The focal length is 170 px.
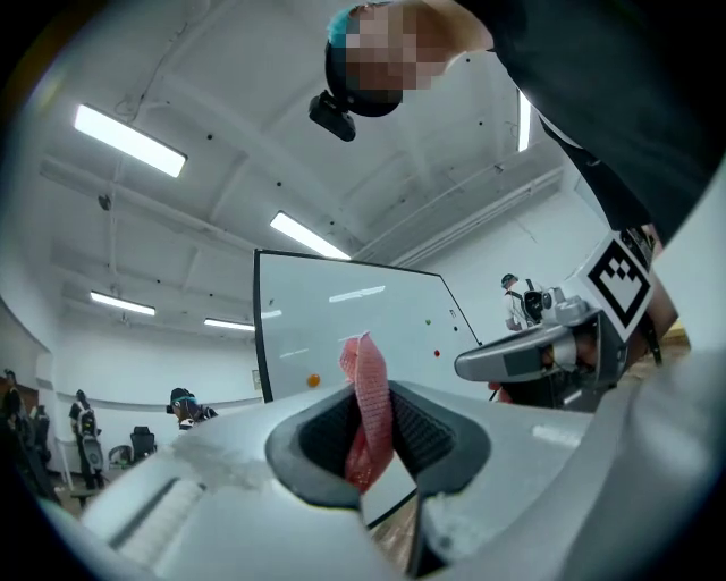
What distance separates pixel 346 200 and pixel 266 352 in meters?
2.729

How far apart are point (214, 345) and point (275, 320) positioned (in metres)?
4.599

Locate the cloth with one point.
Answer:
[365, 411]

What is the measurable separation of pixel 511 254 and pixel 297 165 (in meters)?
3.384

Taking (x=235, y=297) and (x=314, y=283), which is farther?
(x=235, y=297)

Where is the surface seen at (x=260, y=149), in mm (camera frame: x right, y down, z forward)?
(-1243, -1705, 1464)

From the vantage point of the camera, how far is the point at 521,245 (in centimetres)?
216.9

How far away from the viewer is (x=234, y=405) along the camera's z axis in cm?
294.2

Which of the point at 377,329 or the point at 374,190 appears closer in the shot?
the point at 377,329

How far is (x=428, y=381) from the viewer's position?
619 mm

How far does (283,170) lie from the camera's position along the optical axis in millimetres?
1807

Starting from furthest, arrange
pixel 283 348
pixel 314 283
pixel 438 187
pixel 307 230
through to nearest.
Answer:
pixel 438 187 → pixel 307 230 → pixel 314 283 → pixel 283 348

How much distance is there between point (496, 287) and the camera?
229.4 cm

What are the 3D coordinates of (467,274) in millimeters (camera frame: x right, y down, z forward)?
(1673, -339, 2590)

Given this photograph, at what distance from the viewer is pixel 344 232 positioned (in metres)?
3.063

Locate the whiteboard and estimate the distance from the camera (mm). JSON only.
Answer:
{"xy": [353, 323], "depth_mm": 594}

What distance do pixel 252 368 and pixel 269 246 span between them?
3.105 m

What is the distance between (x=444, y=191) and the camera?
2846mm

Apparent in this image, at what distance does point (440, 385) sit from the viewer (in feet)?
2.116
